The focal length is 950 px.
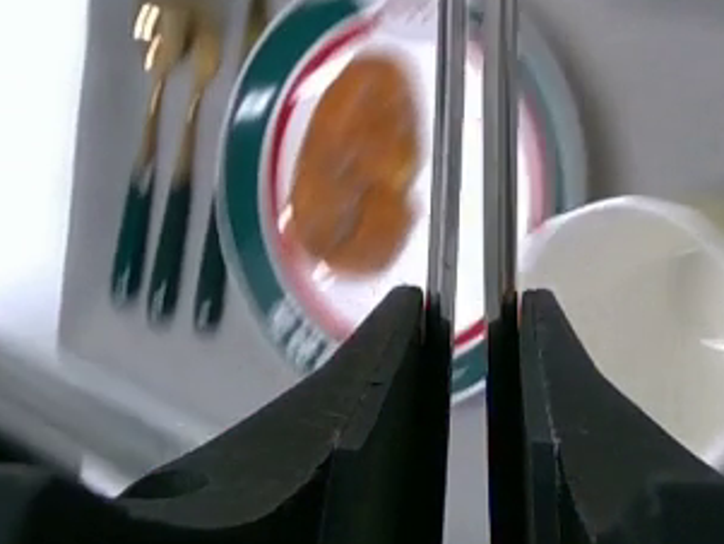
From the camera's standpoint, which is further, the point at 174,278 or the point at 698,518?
the point at 174,278

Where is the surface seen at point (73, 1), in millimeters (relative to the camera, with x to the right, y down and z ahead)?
(-174, -166, 593)

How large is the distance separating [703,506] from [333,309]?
0.439 meters

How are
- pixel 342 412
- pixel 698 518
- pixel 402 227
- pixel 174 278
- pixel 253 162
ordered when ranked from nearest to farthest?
pixel 698 518 → pixel 342 412 → pixel 402 227 → pixel 253 162 → pixel 174 278

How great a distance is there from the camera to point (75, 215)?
0.584 meters

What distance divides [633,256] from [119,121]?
0.364m

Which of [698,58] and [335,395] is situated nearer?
[335,395]

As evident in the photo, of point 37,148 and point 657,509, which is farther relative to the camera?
point 37,148

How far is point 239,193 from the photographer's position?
0.491 metres

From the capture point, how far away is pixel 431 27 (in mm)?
412

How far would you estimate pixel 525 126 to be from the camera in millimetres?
383

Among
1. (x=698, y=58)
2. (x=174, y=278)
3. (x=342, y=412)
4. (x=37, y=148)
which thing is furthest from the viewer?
(x=37, y=148)

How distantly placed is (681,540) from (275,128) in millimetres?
457

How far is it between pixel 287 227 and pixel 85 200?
15.7 centimetres

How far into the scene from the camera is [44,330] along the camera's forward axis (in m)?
0.638

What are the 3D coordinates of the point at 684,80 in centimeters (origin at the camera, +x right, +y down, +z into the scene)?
(12.6, -7.5, 35.2)

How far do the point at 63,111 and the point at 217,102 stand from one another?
0.458 ft

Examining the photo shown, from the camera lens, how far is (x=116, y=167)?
56.4 centimetres

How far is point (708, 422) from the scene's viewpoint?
26.3cm

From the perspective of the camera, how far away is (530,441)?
3.39 inches

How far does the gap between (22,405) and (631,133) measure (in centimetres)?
45.0

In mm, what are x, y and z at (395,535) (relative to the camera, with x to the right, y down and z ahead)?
(4, 27, 102)

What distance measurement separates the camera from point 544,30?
388 mm
